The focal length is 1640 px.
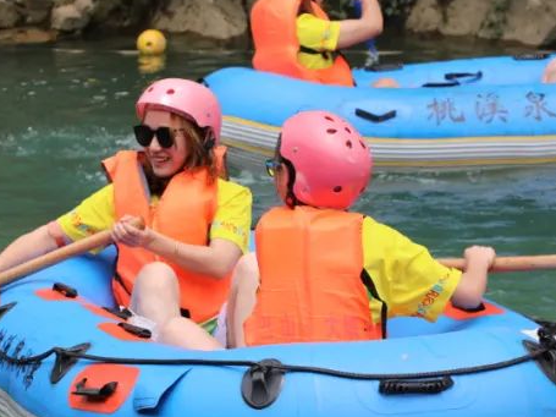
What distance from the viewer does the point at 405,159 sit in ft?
28.3

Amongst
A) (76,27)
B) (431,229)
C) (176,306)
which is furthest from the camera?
(76,27)

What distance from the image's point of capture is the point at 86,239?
5056 millimetres

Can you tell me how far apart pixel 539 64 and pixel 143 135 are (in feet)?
16.5

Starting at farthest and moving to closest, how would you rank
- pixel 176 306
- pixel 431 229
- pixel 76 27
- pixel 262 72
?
pixel 76 27 > pixel 262 72 > pixel 431 229 > pixel 176 306

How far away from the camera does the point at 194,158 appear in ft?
16.9

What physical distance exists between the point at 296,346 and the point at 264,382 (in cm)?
18

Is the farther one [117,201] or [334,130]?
[117,201]

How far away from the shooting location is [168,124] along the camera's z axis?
5091mm

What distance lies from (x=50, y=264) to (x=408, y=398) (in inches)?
60.9

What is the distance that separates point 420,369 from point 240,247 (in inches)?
46.6

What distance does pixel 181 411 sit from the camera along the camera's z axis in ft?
13.6

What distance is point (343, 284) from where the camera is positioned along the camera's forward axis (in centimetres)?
439

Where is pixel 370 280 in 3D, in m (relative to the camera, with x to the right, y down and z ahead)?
(0.25, 0.20, 4.46)

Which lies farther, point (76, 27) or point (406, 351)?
point (76, 27)

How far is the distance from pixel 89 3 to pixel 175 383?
10.6 m

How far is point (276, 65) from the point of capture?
9.03 m

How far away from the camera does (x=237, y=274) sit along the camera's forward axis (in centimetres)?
480

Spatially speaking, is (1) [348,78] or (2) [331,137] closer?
(2) [331,137]

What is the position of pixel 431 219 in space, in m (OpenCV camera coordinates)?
(0.72, 0.05, 7.74)

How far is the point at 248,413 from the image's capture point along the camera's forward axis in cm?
406

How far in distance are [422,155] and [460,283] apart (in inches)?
165

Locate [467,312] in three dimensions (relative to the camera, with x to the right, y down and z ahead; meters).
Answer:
(0.53, 0.29, 4.61)
